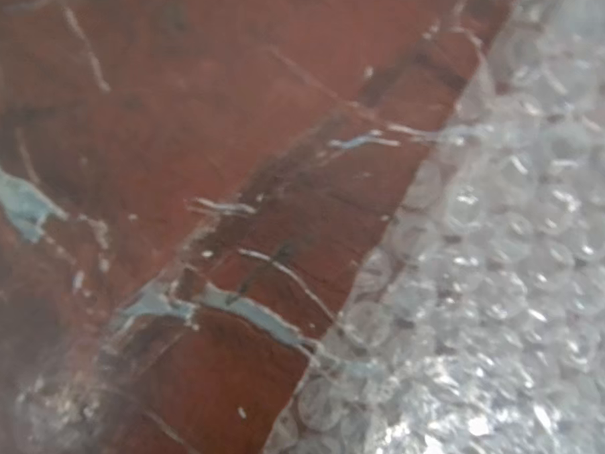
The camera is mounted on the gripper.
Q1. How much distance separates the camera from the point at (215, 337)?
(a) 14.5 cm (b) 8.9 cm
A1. (b) 8.9 cm

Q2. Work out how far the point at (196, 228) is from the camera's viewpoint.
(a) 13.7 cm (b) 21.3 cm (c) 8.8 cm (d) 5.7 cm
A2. (c) 8.8 cm

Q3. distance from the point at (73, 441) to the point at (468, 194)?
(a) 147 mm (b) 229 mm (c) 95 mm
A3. (c) 95 mm

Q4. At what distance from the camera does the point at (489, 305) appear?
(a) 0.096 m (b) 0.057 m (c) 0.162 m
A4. (a) 0.096 m

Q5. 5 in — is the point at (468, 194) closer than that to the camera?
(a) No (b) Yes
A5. (b) Yes

